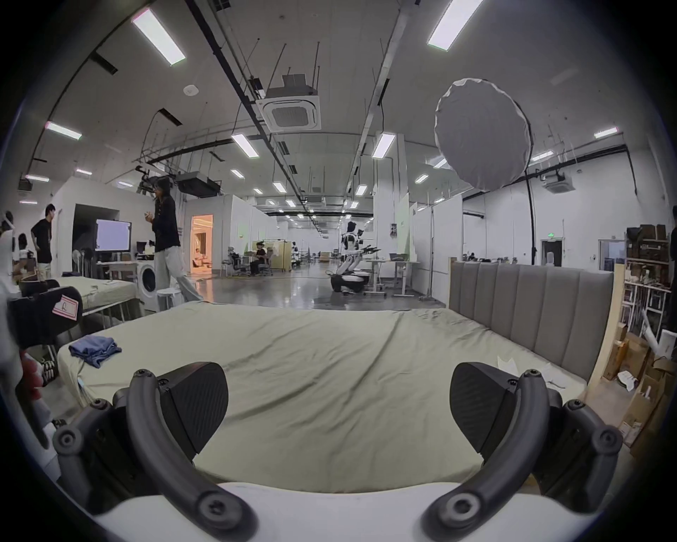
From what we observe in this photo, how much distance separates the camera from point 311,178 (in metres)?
8.648

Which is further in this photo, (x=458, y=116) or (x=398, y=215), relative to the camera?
(x=398, y=215)

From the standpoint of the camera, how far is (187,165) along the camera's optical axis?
575.1cm

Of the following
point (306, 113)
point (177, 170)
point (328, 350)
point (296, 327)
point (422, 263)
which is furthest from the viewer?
point (177, 170)

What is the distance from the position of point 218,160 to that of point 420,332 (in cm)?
978.4

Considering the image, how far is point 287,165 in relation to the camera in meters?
8.199

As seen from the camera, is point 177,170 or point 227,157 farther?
point 227,157

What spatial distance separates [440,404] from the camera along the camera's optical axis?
15.39 inches

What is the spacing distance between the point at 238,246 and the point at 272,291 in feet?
12.950

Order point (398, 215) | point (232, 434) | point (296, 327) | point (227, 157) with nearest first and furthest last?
point (232, 434)
point (296, 327)
point (398, 215)
point (227, 157)

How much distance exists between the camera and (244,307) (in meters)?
1.262

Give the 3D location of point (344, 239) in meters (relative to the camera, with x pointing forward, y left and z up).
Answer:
(4.361, -0.126, 0.693)

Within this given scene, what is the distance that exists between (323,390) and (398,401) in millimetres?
200

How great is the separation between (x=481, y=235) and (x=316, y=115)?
32.446ft

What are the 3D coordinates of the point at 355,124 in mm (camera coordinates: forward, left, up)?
(5536, -579, 4903)

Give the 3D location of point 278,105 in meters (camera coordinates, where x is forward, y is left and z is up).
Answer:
(2.450, 0.977, 2.711)

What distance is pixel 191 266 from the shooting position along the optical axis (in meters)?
6.556

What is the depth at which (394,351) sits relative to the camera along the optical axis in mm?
710

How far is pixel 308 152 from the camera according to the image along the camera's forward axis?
283.61 inches

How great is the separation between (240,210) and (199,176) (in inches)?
91.08

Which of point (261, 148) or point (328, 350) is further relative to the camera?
point (261, 148)

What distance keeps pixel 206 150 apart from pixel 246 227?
12.613ft

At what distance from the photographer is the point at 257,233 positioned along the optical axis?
7992mm
